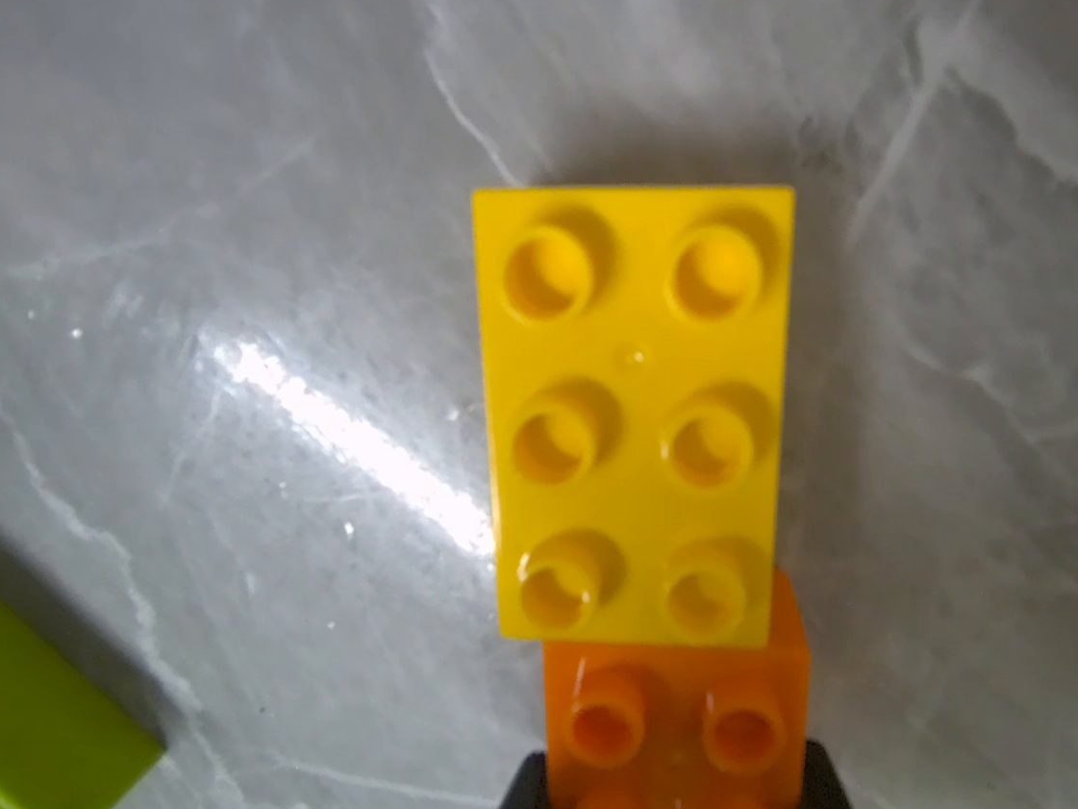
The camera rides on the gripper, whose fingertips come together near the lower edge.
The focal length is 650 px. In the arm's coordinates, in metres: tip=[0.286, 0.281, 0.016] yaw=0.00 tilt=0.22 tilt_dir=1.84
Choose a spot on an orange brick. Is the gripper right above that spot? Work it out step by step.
Orange brick: at (674, 723)
Spot straight below the gripper: (638, 792)
Offset right in the image ~ 0.005 m
Offset up in the image ~ 0.021 m
Image right, in the arm's axes = (cos(yaw), sin(yaw)) = (cos(0.00), sin(0.00)) = (1.000, 0.000)
Image up, in the arm's axes = (-sin(yaw), cos(yaw)) = (0.000, 1.000)
Move = offset right * image right + offset up * image up = 0.005 * (1.000, 0.000) + 0.021 * (0.000, 1.000) = (0.005, 0.021) m
Goal = tip + move = (0.286, 0.281) + (0.005, 0.021) = (0.291, 0.302) m
Length of the move = sqrt(0.005**2 + 0.021**2) = 0.022 m
Lined up (within 0.02 m)? 0.022 >= 0.02, so no
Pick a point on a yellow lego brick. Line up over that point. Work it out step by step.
Yellow lego brick: at (630, 283)
Spot straight below the gripper: (638, 792)
Offset right in the image ~ -0.001 m
Offset up in the image ~ 0.070 m
Image right, in the arm's axes = (cos(yaw), sin(yaw)) = (cos(0.00), sin(0.00)) = (1.000, 0.000)
Image up, in the arm's axes = (-sin(yaw), cos(yaw)) = (0.000, 1.000)
Move = offset right * image right + offset up * image up = -0.001 * (1.000, 0.000) + 0.070 * (0.000, 1.000) = (-0.001, 0.070) m
Goal = tip + move = (0.286, 0.281) + (-0.001, 0.070) = (0.285, 0.351) m
Length of the move = sqrt((-0.001)**2 + 0.070**2) = 0.070 m
Already lined up (within 0.02 m)? 0.070 >= 0.02, so no
